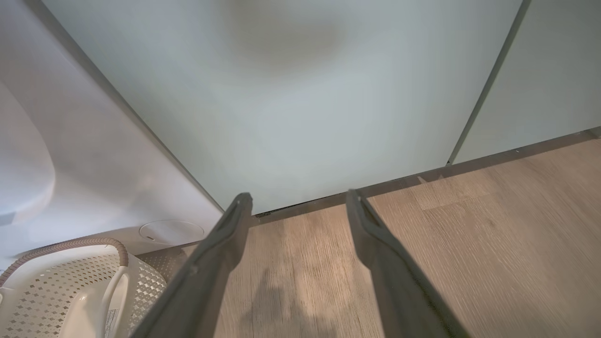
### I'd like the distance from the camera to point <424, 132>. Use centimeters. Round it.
33 centimeters

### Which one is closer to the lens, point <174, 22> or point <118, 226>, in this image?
Point <174, 22>

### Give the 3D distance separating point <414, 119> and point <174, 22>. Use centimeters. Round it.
29 centimeters

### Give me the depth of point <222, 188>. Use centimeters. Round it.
34 centimeters

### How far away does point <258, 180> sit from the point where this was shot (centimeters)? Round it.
34 centimeters

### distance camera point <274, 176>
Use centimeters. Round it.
34 centimeters

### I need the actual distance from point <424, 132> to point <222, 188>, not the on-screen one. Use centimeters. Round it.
31 centimeters

